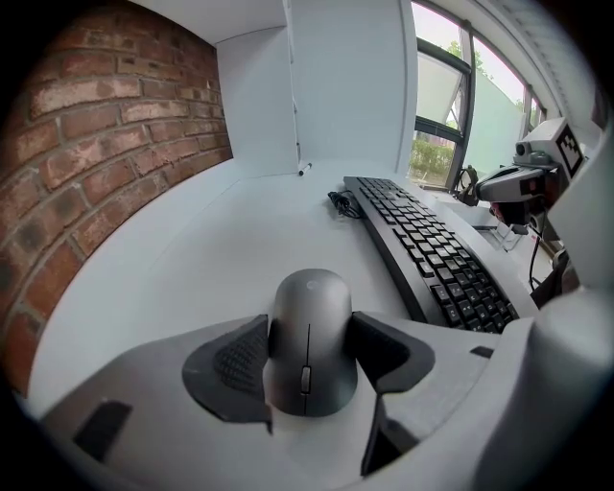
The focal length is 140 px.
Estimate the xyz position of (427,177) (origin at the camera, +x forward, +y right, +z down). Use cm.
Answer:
(165.1, 172.5, -96.3)

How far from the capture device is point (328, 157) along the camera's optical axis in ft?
3.06

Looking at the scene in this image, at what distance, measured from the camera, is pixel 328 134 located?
0.83m

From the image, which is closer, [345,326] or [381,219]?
[345,326]

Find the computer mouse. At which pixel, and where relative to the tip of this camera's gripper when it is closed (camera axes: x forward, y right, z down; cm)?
[309, 307], offset (-1.8, -0.7, -1.1)

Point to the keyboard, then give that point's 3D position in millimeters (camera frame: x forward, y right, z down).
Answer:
(432, 259), at (124, 129, 16)

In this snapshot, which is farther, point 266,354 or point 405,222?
point 405,222

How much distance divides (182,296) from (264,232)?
0.13 metres

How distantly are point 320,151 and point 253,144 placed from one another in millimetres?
641

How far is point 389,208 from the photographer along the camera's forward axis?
0.21 meters

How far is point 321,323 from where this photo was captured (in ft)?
0.28

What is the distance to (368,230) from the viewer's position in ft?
0.64

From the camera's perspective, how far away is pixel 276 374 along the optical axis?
0.07 m

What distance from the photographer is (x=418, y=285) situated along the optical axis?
105mm

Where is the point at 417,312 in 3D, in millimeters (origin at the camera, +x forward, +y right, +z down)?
(92, 86, 54)

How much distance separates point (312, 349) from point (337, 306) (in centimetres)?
3.3

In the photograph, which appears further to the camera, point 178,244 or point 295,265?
point 178,244

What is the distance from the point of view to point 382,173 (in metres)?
0.47

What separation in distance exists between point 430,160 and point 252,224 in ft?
8.15
